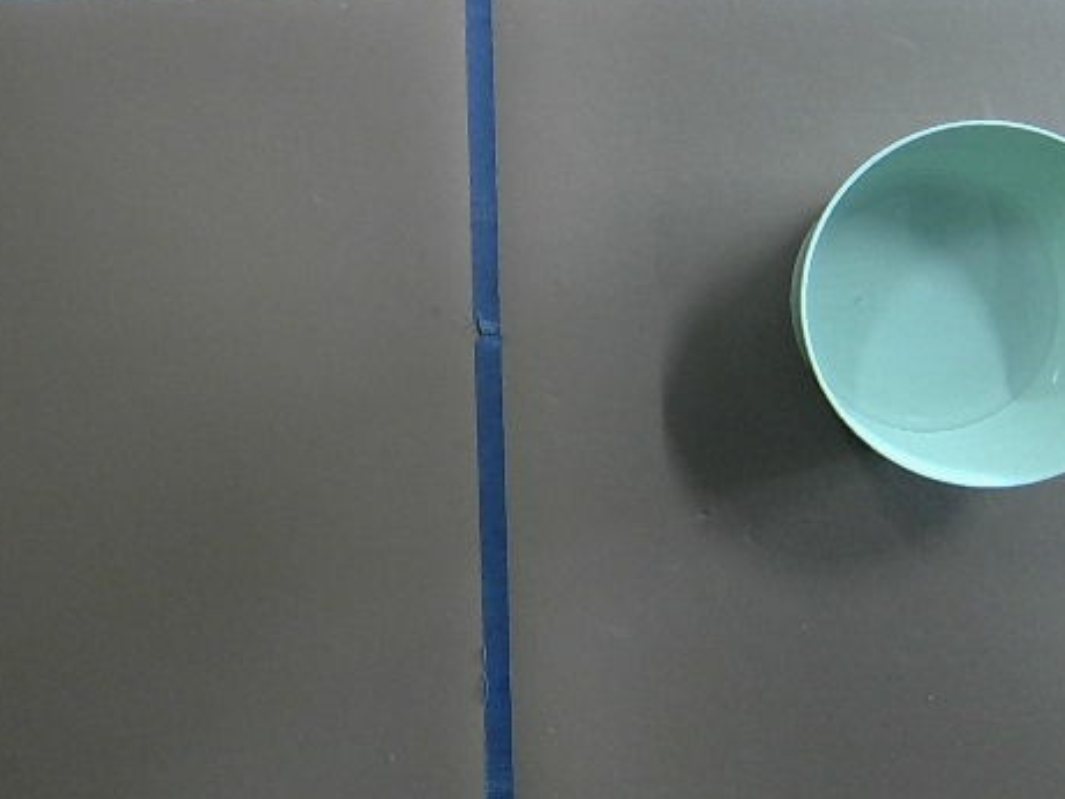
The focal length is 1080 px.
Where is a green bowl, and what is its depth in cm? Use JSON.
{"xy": [964, 269], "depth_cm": 39.4}
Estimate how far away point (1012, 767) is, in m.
0.392
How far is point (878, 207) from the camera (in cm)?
39.3
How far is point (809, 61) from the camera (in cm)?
40.1
